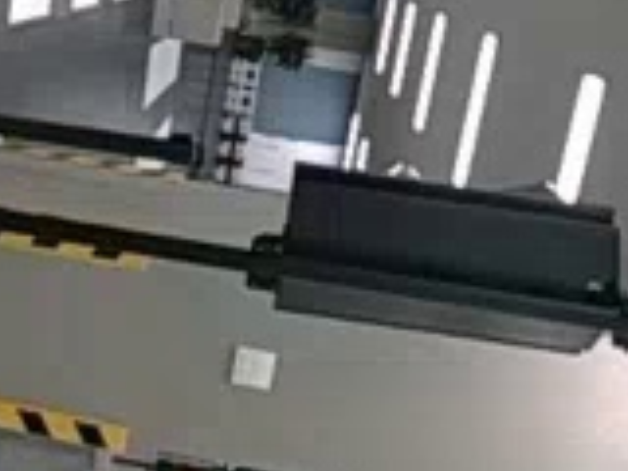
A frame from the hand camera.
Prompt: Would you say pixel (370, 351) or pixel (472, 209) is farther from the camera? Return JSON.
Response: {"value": "pixel (370, 351)"}

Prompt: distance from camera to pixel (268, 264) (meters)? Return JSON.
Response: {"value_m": 1.77}

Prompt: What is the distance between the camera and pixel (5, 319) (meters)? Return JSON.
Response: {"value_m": 2.62}

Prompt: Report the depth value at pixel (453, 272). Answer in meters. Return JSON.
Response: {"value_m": 1.85}

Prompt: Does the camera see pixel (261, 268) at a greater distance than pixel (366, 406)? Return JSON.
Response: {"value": false}

